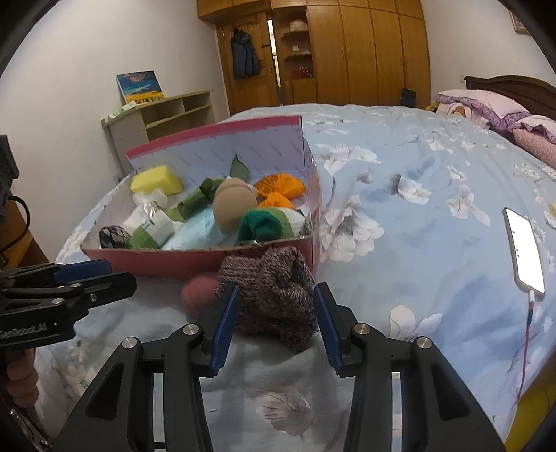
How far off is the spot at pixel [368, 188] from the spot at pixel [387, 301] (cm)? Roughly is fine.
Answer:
14
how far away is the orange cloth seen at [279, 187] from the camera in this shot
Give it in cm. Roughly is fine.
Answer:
24
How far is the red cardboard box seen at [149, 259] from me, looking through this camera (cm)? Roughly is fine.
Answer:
17
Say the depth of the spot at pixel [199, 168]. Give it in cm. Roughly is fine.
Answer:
29
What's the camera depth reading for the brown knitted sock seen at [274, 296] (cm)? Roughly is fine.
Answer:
11
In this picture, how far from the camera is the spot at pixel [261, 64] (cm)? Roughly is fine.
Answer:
246
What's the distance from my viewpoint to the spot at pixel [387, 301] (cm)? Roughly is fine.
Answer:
14
